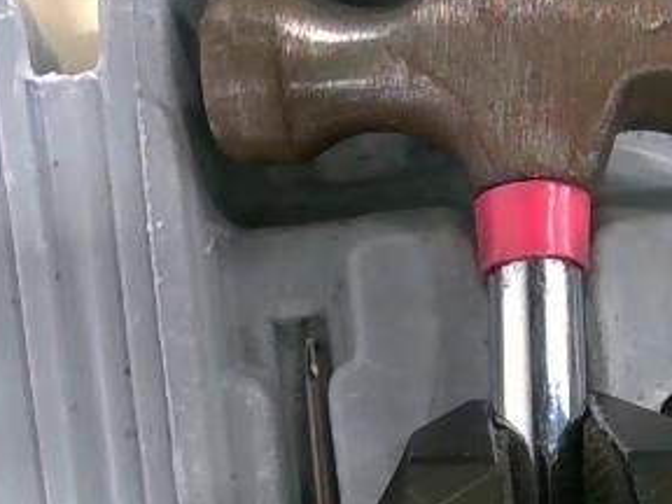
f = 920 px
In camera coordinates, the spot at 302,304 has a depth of 4 in.
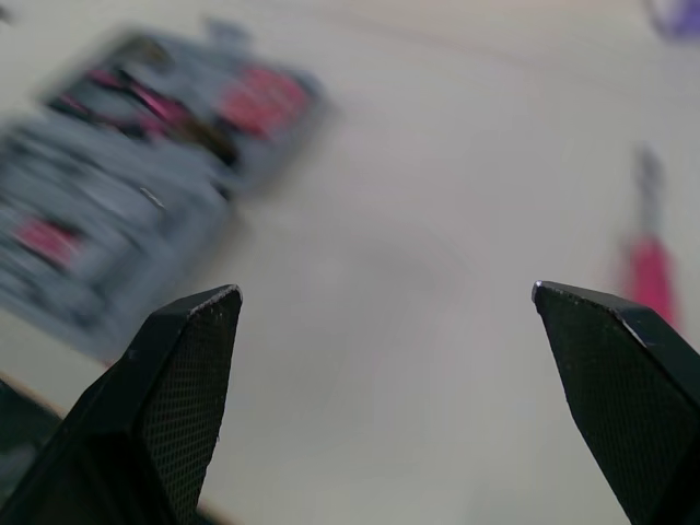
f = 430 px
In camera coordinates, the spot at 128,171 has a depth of 11 in.
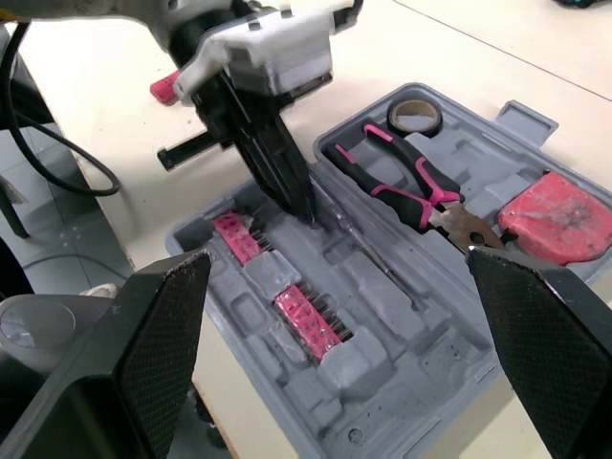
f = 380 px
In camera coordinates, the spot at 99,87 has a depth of 16 in.
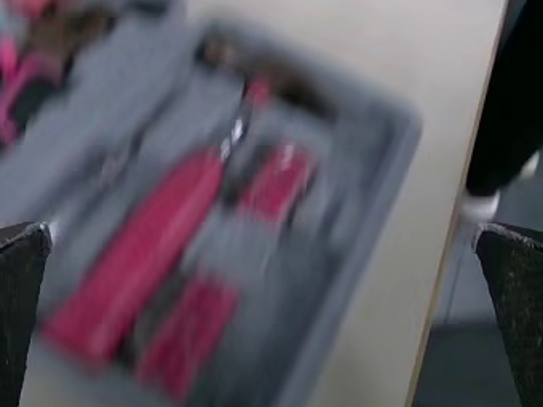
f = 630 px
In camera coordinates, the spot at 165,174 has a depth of 10 in.
